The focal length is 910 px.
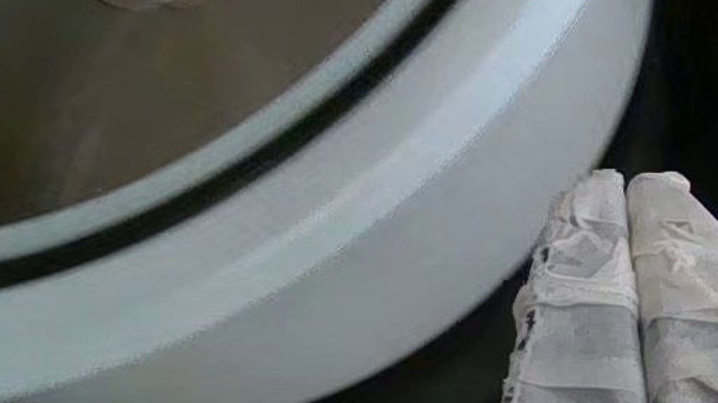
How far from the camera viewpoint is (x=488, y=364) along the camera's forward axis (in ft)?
0.956

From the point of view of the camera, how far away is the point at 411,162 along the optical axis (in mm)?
185

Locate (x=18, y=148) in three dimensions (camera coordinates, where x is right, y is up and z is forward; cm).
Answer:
(-12.6, 1.9, 38.2)

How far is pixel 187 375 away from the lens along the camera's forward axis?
10.01 inches

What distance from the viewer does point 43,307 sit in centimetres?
19.8

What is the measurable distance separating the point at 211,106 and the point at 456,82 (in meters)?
0.183

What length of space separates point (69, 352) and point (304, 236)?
0.052 meters

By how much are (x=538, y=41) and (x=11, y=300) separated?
0.395ft

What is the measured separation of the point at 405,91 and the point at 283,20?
181mm

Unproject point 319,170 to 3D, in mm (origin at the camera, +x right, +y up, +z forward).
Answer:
(-7, 6, 188)

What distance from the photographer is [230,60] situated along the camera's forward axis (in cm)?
36.2

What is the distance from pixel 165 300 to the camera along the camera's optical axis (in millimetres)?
189

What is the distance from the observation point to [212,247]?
189 millimetres

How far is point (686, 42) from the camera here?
1.051 feet

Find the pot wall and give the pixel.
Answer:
(326,287)

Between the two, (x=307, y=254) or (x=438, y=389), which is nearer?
(x=307, y=254)
